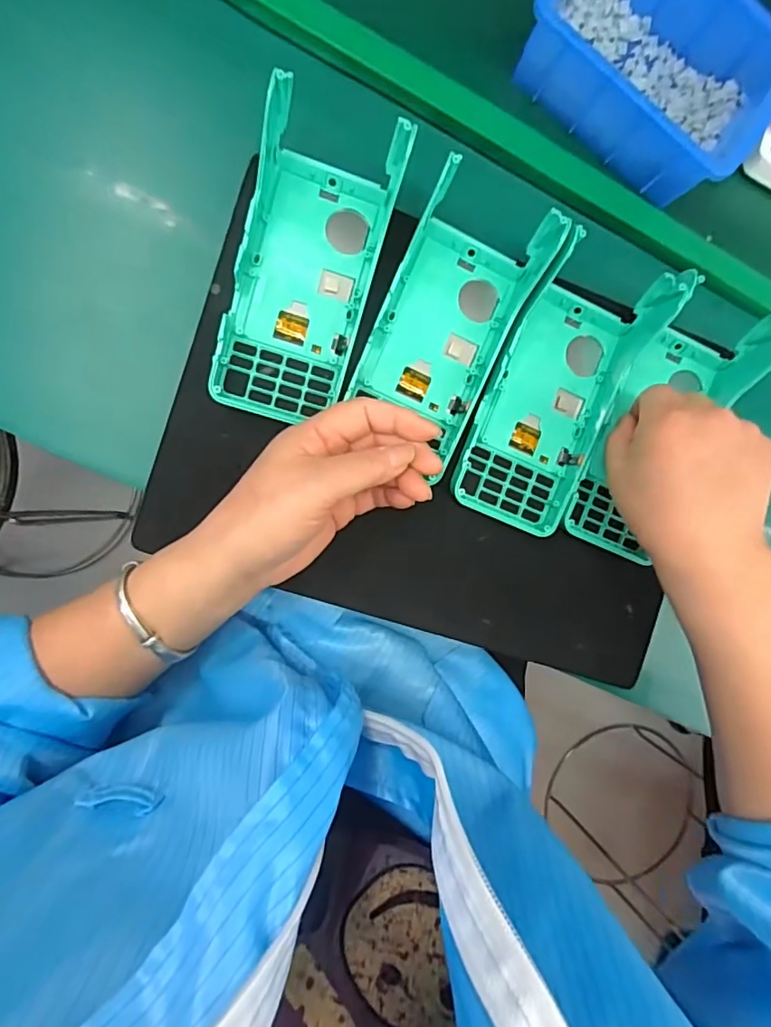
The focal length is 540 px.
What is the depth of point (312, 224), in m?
0.300
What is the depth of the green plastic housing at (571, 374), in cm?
33.7
